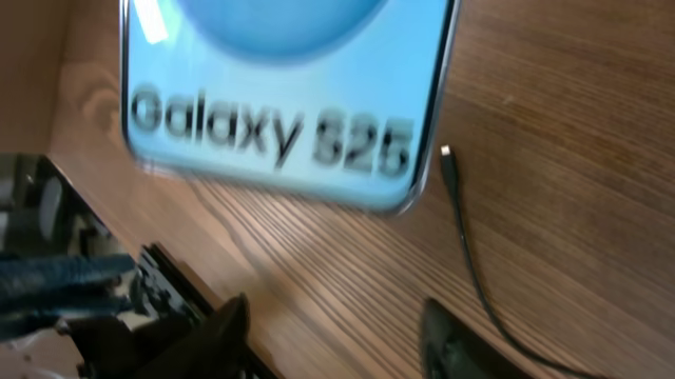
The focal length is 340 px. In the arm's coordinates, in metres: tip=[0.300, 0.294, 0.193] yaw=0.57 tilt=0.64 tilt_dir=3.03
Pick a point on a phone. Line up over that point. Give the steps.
Phone: pixel (282, 90)
Going straight down, the gripper lands at: (462, 224)
Error right in the image: about 0.004 m
Error up in the image: about 0.056 m
Image right, in the arm's axes = (cos(yaw), sin(yaw)) = (cos(0.57), sin(0.57)) = (0.842, 0.540)
Image up, in the arm's axes = (-sin(yaw), cos(yaw)) = (-0.540, 0.842)
Move = error right * image right + error up * image up = 0.004 * (0.842, 0.540) + 0.056 * (-0.540, 0.842) = (-0.027, 0.049) m
Target = tip + move = (0.300, 0.294) + (-0.027, 0.049) = (0.273, 0.343) m
Distance to move = sqrt((-0.027)^2 + 0.049^2) = 0.056 m
Lined up before the move (within 0.02 m)? 0.056 >= 0.02, so no
